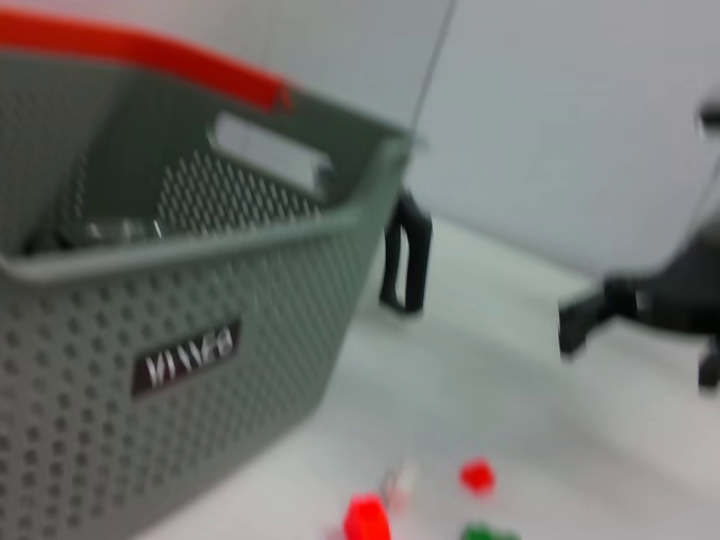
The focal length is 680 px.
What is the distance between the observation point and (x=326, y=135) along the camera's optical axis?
44.1cm

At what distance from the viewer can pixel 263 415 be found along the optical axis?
0.366 m

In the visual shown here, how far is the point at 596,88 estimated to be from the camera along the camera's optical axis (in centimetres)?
85.7

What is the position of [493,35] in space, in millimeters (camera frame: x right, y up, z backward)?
(184, 313, -901)

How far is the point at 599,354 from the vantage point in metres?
0.680

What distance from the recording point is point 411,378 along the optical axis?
0.534 m

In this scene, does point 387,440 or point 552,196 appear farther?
point 552,196

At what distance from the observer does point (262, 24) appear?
0.620 metres

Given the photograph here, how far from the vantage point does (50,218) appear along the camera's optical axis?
19.51 inches

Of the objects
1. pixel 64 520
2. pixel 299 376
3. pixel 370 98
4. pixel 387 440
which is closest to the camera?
pixel 64 520

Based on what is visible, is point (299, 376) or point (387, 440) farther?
point (387, 440)

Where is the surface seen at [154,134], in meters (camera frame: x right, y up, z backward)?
(-0.145, 0.103, -0.506)

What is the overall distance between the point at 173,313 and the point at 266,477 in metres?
0.158

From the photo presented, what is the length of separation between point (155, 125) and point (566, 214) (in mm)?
592

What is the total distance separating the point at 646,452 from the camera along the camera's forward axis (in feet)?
1.731

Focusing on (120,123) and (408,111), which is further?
(408,111)

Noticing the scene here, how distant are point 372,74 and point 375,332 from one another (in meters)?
0.415

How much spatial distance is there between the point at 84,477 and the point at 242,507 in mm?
113

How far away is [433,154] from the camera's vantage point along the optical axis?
38.68 inches

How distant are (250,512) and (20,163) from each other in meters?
0.279

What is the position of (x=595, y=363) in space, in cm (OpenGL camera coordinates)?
(23.2, -8.5, -65.8)

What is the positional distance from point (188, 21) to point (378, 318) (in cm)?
29.4

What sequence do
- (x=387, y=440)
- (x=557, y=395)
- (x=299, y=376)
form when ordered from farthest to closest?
(x=557, y=395)
(x=387, y=440)
(x=299, y=376)
